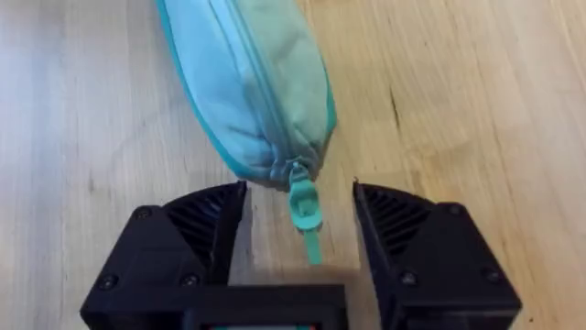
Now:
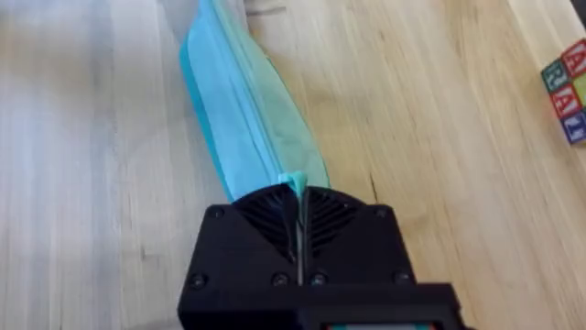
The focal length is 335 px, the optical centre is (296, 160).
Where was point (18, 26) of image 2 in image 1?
out of view
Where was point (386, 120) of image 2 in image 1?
[415, 18]
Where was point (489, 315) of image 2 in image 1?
[554, 279]
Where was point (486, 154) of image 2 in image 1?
[558, 62]
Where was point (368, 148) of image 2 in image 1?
[388, 55]
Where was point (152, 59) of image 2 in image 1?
out of view
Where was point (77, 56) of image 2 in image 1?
out of view
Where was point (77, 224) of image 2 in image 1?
[14, 147]
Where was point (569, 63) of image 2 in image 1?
out of view
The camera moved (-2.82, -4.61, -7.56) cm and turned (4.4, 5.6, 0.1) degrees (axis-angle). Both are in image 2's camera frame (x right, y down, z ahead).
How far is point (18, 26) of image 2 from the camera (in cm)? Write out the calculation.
Match in image 1: out of view, so can't triangulate
Depth ≈ 33.1 cm
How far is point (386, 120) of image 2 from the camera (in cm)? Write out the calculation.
Match in image 1: (415, 18)
Lens distortion: small
With the camera's turn undone = (415, 18) rotated by (-4.4, -5.6, -0.1) degrees = (376, 51)
Parallax in y = 51 - 120 = -69 px
Pixels from centre = 51 - 160 = -109 px
Depth = (focal length × move down - pixels from centre × move ahead) / parallax = (335 × (-4.61) - (-109) × (-7.56)) / (-69) = (-1544.35 - 824.04) / (-69) = -2368.39 / (-69) = 34.3 cm
